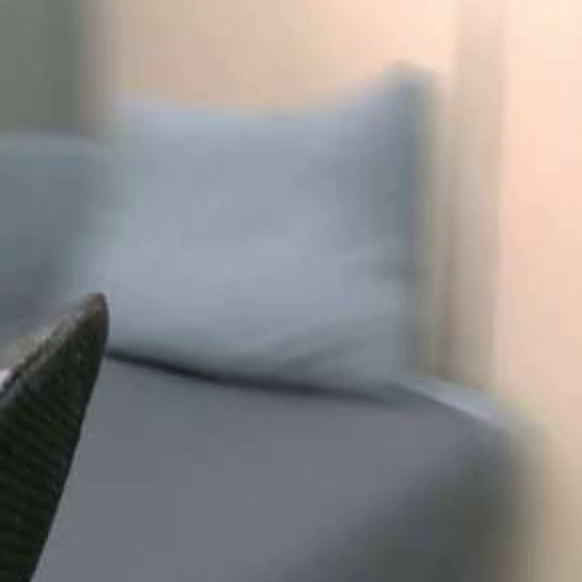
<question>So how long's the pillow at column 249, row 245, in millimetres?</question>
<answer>576 mm.</answer>
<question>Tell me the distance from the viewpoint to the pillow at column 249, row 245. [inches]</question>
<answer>40.5 in.</answer>
